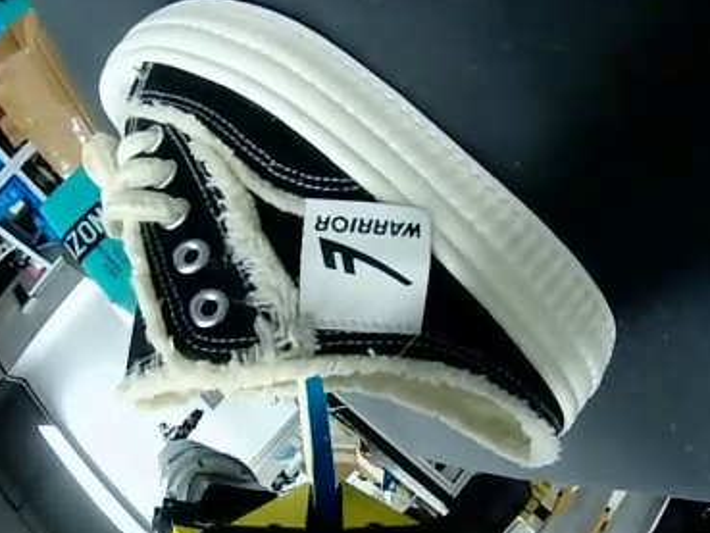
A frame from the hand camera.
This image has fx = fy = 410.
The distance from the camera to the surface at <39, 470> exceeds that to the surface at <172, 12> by 73.6 inches.
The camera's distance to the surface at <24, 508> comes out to 71.5 inches.
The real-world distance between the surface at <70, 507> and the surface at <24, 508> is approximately 17.2 inches.
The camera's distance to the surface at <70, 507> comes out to 77.6 inches.
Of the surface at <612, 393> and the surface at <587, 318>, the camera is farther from the surface at <612, 393>.
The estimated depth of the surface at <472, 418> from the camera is 5.8 inches.
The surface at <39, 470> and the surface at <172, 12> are 129.6 inches apart.
